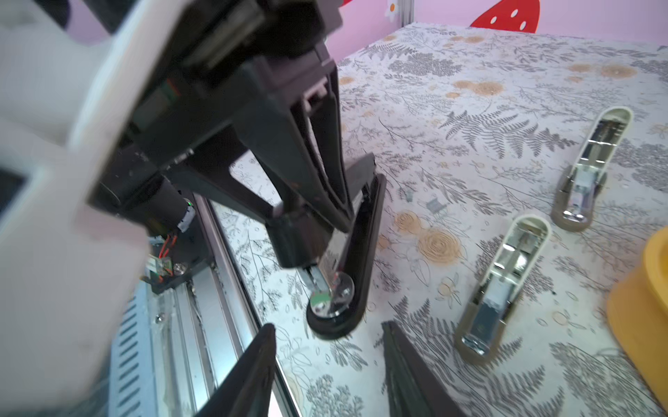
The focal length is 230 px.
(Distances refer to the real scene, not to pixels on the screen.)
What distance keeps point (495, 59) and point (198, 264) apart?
0.61 metres

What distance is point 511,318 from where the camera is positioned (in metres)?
0.19

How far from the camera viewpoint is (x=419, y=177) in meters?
0.30

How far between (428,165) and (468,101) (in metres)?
0.16

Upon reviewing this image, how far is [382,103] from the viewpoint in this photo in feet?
1.44

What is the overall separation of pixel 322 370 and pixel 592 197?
283 mm

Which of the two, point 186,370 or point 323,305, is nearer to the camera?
point 323,305

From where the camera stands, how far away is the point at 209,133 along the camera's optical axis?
0.08 meters

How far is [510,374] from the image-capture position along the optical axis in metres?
0.17

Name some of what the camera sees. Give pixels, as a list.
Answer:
- yellow tray [643, 300]
- stapler [363, 245]

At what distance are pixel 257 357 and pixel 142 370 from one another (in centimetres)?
23.2

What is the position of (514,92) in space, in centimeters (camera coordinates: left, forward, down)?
(-29.7, 37.6, -16.6)

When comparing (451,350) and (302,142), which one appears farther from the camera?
(451,350)

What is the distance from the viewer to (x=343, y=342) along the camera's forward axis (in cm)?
20.1

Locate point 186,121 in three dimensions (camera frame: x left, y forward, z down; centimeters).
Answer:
(5.0, 8.1, -2.6)

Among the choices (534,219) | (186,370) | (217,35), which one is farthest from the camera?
(186,370)

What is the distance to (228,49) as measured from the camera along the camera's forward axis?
0.07 metres

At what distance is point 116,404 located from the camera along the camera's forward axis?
203mm
